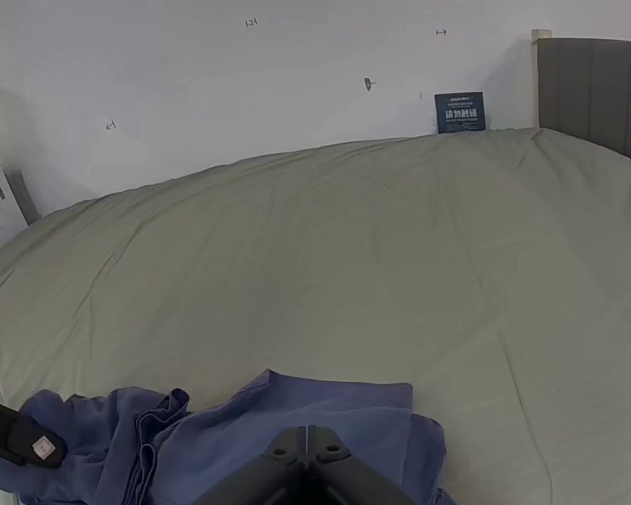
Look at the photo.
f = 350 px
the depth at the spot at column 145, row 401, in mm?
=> About 281 mm.
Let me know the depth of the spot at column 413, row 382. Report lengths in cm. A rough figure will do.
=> The camera is 30 cm from the spot at column 413, row 382.
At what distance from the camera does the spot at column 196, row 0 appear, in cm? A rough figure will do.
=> It's about 97 cm away.
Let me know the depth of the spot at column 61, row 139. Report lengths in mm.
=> Approximately 1234 mm.
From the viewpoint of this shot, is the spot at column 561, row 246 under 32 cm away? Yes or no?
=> no
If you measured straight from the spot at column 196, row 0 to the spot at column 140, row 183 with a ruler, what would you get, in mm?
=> I'd say 749 mm.
